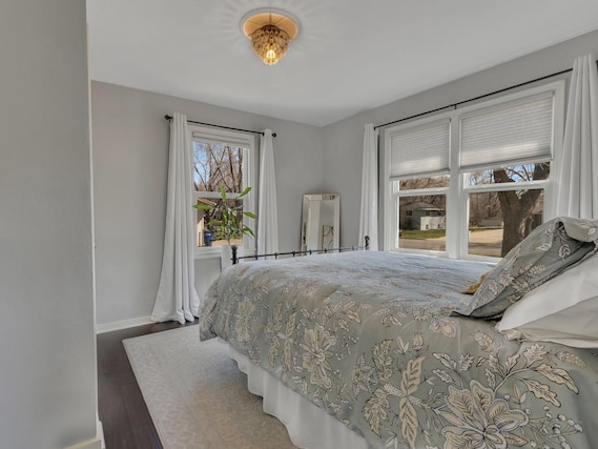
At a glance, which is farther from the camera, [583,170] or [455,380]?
[583,170]

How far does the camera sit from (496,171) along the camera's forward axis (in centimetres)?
299

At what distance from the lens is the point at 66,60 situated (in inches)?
51.6

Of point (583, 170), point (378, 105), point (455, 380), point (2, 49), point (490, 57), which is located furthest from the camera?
point (378, 105)

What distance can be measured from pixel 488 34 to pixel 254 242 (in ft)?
10.6

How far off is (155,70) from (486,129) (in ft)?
10.7

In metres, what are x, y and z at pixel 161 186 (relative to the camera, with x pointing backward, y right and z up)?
(-3.41, -1.62, 0.44)

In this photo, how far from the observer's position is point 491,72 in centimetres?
289

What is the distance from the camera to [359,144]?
4.14 meters

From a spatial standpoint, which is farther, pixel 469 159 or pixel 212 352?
pixel 469 159

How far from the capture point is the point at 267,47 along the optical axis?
2117 mm

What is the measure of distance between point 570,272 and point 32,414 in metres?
2.09

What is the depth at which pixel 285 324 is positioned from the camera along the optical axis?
1.57 metres

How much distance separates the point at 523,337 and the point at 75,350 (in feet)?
5.83

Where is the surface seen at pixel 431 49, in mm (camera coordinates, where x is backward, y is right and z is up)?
(-2577, 1132, 1496)

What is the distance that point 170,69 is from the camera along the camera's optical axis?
9.23ft

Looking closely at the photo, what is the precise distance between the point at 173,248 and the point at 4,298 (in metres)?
2.14

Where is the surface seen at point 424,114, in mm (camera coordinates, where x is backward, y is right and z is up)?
(-3387, 1406, 1244)

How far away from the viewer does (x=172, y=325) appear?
324 centimetres

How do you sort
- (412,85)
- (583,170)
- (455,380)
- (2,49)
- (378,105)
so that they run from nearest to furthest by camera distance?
1. (455,380)
2. (2,49)
3. (583,170)
4. (412,85)
5. (378,105)

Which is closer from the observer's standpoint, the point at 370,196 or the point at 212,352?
the point at 212,352

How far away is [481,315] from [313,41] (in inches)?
91.9

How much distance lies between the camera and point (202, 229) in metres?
3.78
